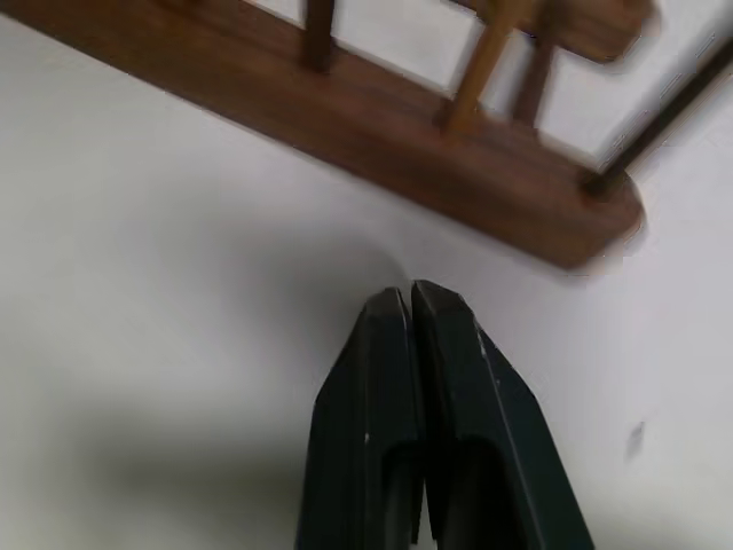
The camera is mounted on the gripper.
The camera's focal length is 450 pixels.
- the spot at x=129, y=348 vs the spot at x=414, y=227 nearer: spot at x=129, y=348
